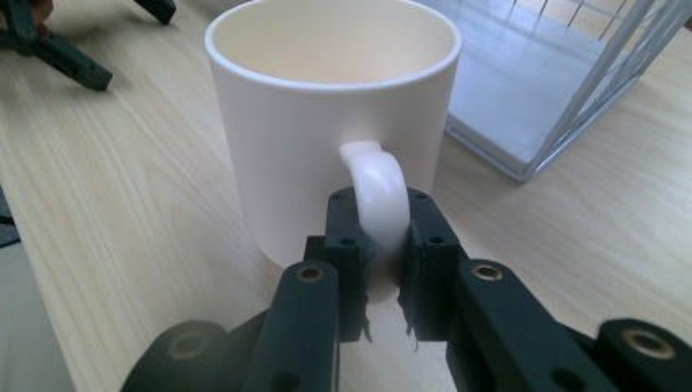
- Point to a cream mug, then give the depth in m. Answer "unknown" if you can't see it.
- [332, 123], 0.088 metres
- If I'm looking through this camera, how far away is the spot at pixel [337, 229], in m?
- roughly 0.081 metres
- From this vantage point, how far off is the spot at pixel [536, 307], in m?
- roughly 0.060 metres
